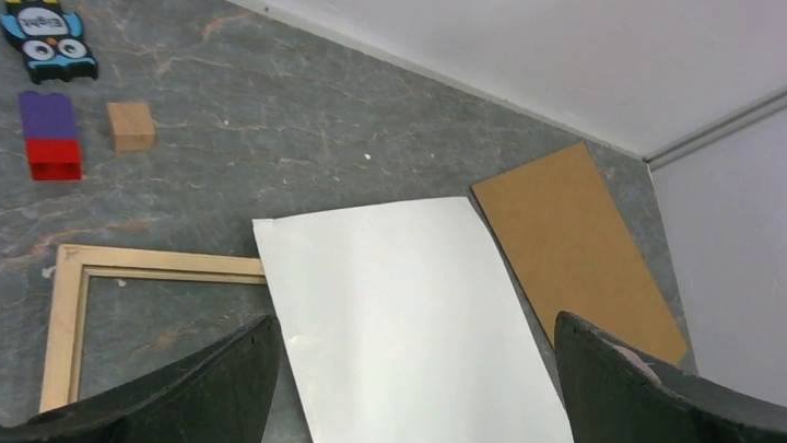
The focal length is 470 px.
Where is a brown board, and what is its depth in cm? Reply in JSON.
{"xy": [560, 230], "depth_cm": 71.0}
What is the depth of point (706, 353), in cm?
84.5
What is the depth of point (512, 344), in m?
0.59
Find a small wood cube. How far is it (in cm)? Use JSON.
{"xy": [129, 114], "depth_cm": 39.2}
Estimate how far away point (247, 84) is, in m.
0.49
